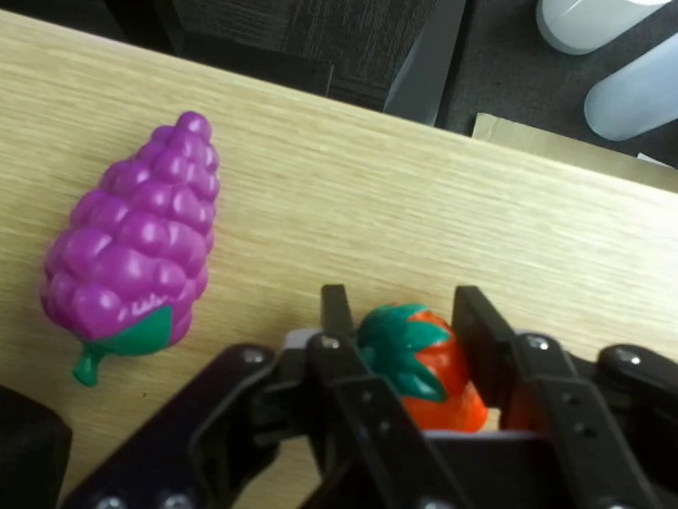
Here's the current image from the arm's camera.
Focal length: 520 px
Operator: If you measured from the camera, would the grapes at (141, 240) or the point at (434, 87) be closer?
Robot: The grapes at (141, 240).
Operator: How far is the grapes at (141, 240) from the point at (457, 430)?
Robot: About 0.102 metres.
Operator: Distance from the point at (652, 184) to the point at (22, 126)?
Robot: About 0.447 metres.
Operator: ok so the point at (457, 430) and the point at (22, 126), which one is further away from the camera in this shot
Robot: The point at (22, 126).
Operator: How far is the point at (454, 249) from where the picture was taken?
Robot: About 0.191 metres.
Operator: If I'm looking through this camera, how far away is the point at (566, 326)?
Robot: About 0.194 metres.
